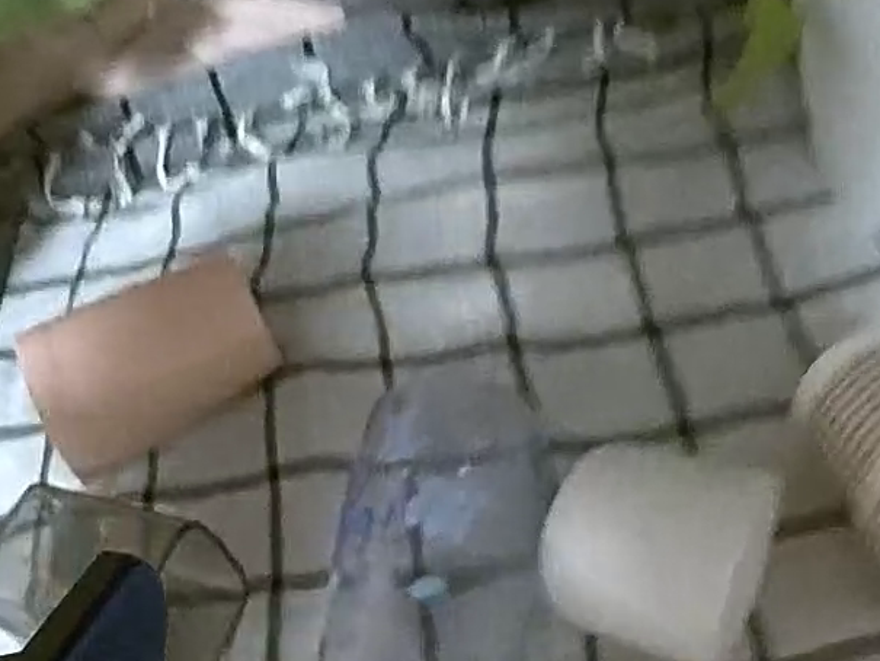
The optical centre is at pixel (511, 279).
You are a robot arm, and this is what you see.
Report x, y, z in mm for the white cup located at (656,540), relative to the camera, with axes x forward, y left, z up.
[256, -39, -71]
